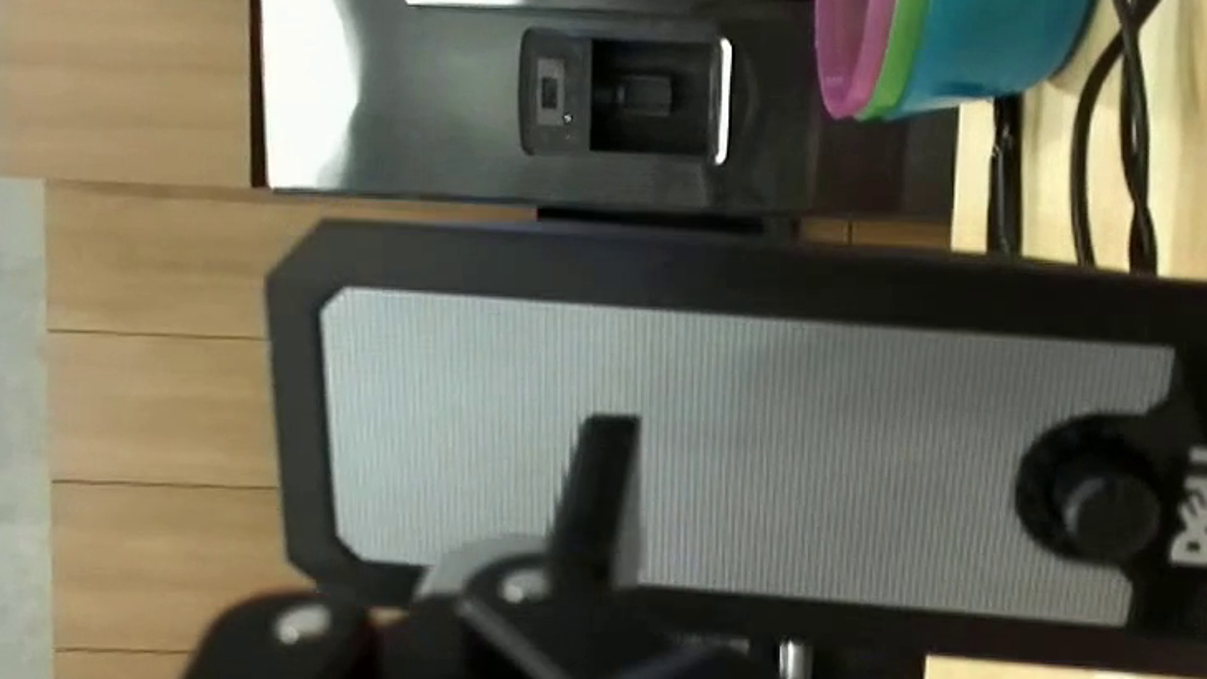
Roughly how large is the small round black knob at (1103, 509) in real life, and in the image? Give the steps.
True size ~ 1.6 cm
Edges: (1050, 492), (1158, 528)
Apparent size = sqrt((1158 - 1050)**2 + (528 - 492)**2) = 114 px
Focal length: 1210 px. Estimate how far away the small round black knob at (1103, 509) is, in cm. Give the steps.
Depth = focal length * true size / apparent size = 1210 * 1.6 / 114 = 17.0 cm
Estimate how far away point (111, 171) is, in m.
2.198
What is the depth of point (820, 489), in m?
0.186
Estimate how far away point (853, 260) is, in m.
0.175
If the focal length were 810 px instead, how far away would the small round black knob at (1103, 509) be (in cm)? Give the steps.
Depth = focal length * true size / apparent size = 810 * 1.6 / 114 = 11.4 cm
